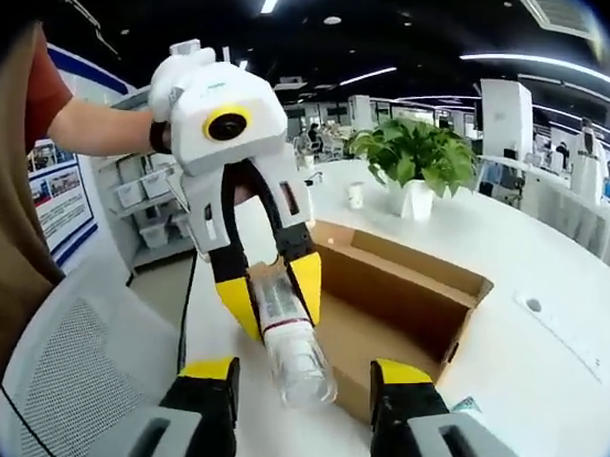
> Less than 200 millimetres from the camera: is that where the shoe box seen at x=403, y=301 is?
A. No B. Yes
A
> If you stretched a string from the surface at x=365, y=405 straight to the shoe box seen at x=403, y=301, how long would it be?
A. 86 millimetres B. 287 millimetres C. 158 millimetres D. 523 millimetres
C
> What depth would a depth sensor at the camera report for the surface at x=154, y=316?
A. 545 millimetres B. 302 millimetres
B
